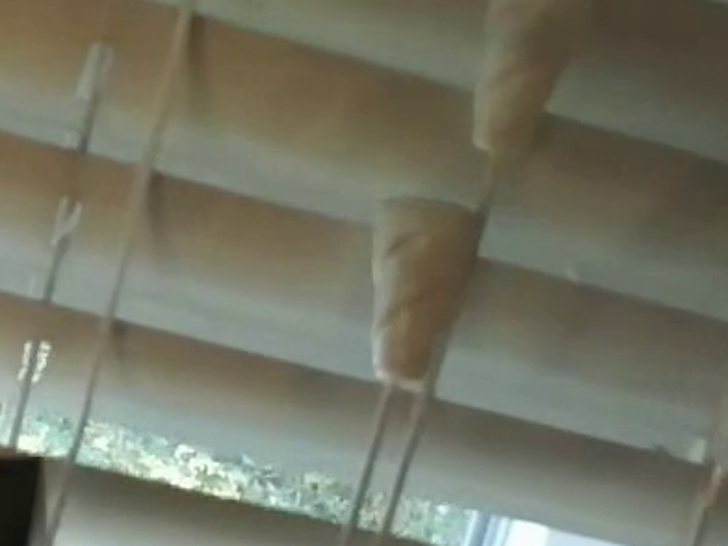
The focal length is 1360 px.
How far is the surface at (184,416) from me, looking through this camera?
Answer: 19.0 cm
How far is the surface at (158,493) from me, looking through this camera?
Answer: 19.3 cm
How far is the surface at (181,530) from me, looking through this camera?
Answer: 19.5 cm
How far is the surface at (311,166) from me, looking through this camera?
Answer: 18.4 cm
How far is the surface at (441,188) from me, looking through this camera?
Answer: 19.0 cm
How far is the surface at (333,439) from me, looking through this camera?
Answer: 19.7 cm
